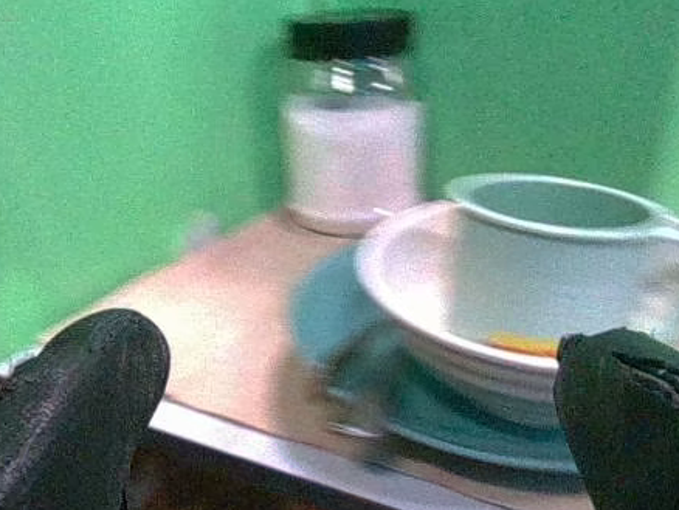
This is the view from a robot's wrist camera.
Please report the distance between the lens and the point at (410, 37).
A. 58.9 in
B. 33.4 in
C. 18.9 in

C. 18.9 in

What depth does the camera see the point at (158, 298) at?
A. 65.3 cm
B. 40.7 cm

B. 40.7 cm

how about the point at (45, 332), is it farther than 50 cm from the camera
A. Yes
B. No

B. No

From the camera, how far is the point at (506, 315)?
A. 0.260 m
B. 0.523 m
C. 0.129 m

A. 0.260 m

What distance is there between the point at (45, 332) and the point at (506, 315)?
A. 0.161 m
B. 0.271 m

B. 0.271 m

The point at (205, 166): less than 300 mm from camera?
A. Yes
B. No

B. No

